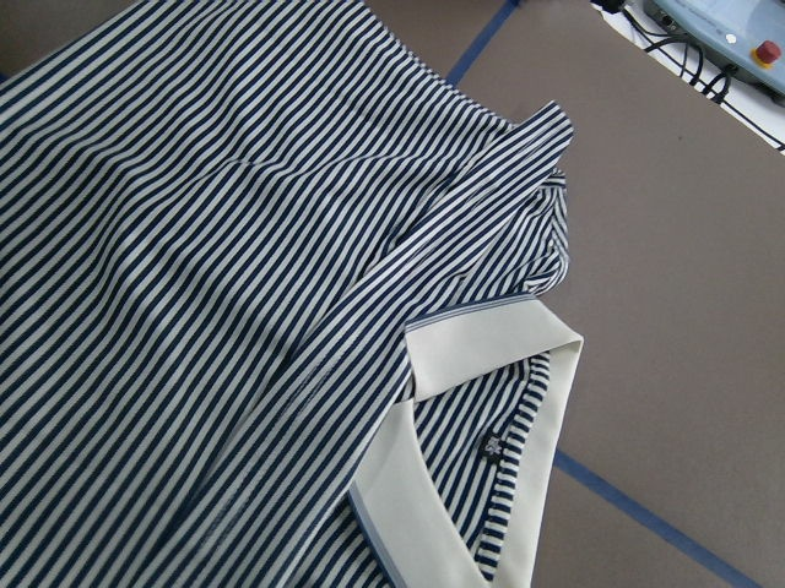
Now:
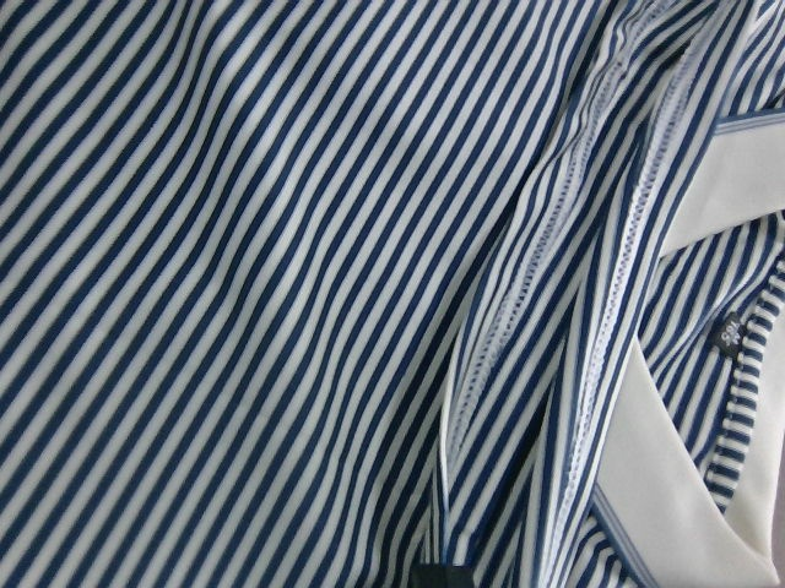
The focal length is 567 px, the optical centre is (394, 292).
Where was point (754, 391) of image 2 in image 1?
[512, 486]
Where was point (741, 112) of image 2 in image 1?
[491, 296]
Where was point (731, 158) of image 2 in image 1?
[484, 326]
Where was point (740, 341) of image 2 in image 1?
[501, 451]
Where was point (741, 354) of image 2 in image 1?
[502, 461]
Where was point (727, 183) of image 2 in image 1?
[482, 342]
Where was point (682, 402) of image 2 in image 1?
[460, 499]
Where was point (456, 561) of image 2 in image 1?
out of view
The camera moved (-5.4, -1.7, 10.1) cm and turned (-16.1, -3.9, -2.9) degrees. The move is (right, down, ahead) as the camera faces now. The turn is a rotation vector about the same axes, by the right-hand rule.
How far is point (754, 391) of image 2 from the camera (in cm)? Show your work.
Same point in image 1: (512, 486)
Lens distortion: small
Corrected for the turn = (512, 486) rotated by (16.1, 3.9, 2.9) degrees = (540, 328)
Shift in x = 540 - 754 = -214 px
Pixels from centre = 540 - 394 = 146 px
Depth = (focal length · move right - pixels from centre · move ahead) / shift = (567 · (-5.4) - 146 · 10.1) / (-214) = (-3061.8 - 1474.6) / (-214) = -4536.4 / (-214) = 21.2 cm
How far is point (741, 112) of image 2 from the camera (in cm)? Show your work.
Same point in image 1: (491, 296)
Lens distortion: small
Corrected for the turn = (491, 296) rotated by (16.1, 3.9, 2.9) degrees = (540, 138)
Shift in x = 540 - 741 = -201 px
Pixels from centre = 540 - 394 = 146 px
Depth = (focal length · move right - pixels from centre · move ahead) / shift = (567 · (-5.4) - 146 · 10.1) / (-201) = (-3061.8 - 1474.6) / (-201) = -4536.4 / (-201) = 22.6 cm
